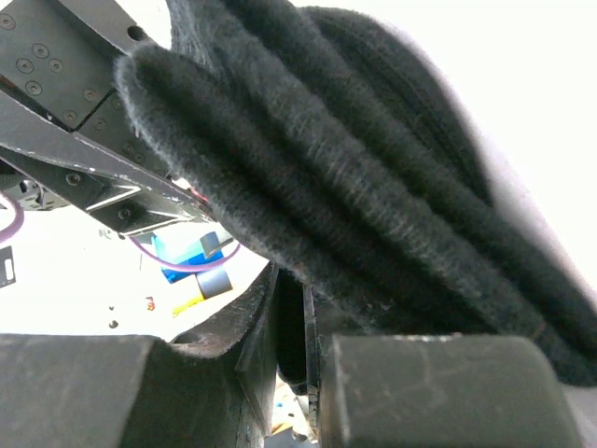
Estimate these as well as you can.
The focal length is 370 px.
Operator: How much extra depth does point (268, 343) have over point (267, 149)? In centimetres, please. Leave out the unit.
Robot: 4.6
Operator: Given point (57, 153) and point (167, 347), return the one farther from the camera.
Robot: point (57, 153)
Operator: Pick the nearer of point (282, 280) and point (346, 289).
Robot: point (346, 289)
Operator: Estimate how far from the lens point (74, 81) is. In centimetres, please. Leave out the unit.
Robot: 18.2
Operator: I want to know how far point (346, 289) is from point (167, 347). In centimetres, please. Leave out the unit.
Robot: 3.6
